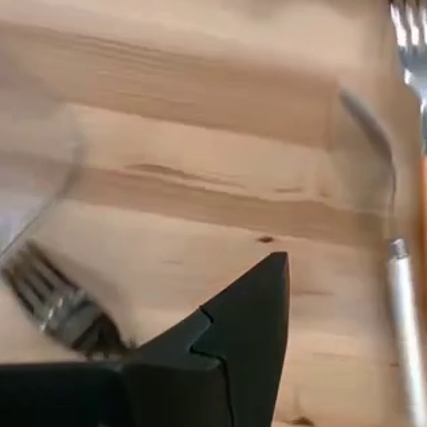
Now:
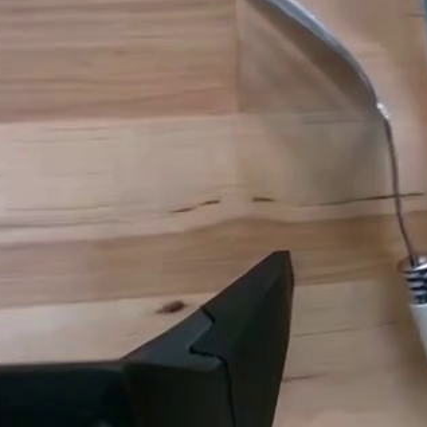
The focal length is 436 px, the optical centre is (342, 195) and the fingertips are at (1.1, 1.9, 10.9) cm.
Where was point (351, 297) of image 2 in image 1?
[357, 255]
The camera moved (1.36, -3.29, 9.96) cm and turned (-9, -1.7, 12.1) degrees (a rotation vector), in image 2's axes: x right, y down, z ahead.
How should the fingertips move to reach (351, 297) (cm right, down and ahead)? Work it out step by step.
Same point in image 1: (357, 255)
Lens distortion: small
Without the rotation = (357, 255) rotated by (9, 1.7, -12.1) degrees = (375, 181)
Disparity in y = 181 - 297 = -116 px
Pixels from centre = 181 - 195 = -14 px
Depth = (focal length * move down - pixels from centre * move ahead) / disparity = (436 * (-3.29) - (-14) * 9.96) / (-116) = (-1434.44 - (-139.44)) / (-116) = -1295 / (-116) = 11.2 cm
Right of the camera = (x - centre x) * depth / focal length = (351 - 342) * 11.2 / 436 = 0.2 cm
Down from the camera = (y - centre y) * depth / focal length = (297 - 195) * 11.2 / 436 = 2.6 cm
From the fingertips = (right, down, depth) - fingertips = (0.2, 2.6, 11.2) - (1.1, 1.9, 10.9) = (-0.9, 0.7, 0.3) cm
Would closing now pinch that exact spot? yes
